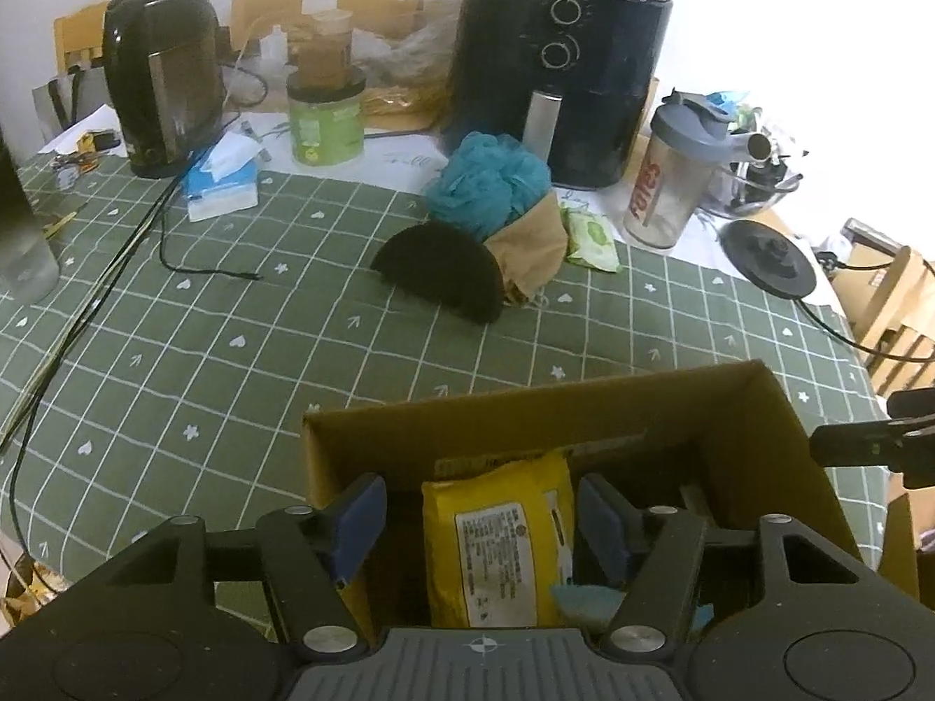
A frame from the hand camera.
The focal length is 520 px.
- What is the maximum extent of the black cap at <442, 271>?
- ~4.5 inches
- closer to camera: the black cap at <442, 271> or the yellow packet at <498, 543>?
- the yellow packet
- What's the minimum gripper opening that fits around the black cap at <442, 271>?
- ~2.7 inches
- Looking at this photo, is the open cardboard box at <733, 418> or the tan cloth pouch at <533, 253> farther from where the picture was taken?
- the tan cloth pouch
